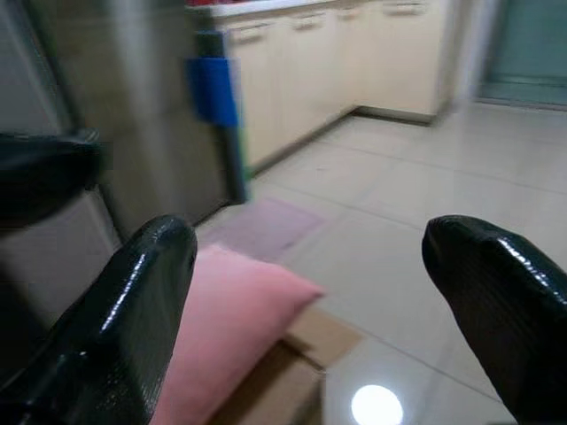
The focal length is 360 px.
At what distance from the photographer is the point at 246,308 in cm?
50.7

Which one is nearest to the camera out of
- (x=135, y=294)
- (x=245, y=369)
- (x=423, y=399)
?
(x=135, y=294)

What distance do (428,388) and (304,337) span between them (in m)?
0.417

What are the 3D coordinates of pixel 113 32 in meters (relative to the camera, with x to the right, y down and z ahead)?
(-0.463, -0.488, 1.002)

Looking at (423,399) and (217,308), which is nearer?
(217,308)

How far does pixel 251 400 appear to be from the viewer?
492 mm

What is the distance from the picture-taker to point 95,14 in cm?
94.8

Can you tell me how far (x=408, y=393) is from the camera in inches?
31.63

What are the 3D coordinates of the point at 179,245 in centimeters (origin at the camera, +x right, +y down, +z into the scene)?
(-2.5, 0.9, 8.7)

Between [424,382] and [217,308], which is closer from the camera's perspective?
[217,308]

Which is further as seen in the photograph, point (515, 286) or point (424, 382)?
point (424, 382)

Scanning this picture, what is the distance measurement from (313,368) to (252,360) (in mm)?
108

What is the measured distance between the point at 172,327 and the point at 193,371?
0.394 metres

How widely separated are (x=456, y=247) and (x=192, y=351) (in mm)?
423

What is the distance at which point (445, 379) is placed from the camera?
822mm

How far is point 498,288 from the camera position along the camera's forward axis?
7.2cm

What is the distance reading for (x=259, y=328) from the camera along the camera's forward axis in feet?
1.634

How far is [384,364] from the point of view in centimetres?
86.1

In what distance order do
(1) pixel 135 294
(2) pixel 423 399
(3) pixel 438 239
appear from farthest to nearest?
1. (2) pixel 423 399
2. (3) pixel 438 239
3. (1) pixel 135 294

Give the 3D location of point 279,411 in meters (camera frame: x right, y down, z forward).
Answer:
(-0.003, 0.268, 0.479)

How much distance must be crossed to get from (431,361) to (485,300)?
2.989ft

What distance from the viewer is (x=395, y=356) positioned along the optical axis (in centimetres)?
87.6

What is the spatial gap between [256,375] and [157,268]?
0.506 meters
